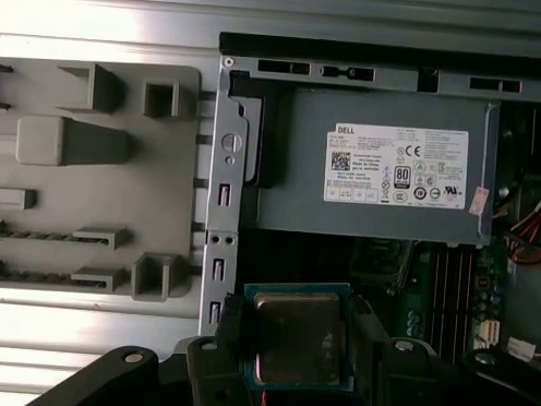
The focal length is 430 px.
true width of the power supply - 7.9 centimeters.
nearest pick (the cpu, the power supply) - The cpu.
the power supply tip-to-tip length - 11.6 centimeters.
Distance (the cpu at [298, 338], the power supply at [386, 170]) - 11.6 centimeters.
